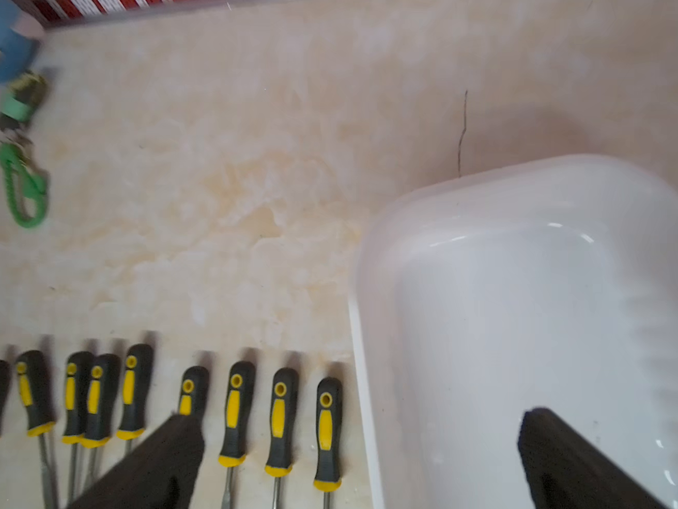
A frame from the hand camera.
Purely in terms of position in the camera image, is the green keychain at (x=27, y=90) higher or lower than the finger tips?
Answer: The green keychain at (x=27, y=90) is higher in the camera image.
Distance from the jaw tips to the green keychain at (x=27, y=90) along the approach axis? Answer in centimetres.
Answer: 29.9 centimetres in the pointing direction.
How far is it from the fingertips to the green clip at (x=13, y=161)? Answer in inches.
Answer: 16.8 inches in a straight line.
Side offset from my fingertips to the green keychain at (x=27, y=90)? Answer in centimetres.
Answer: 32.3 centimetres to the left, approximately.
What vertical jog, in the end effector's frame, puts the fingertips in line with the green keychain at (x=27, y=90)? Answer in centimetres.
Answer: Shift 6.1 centimetres up.
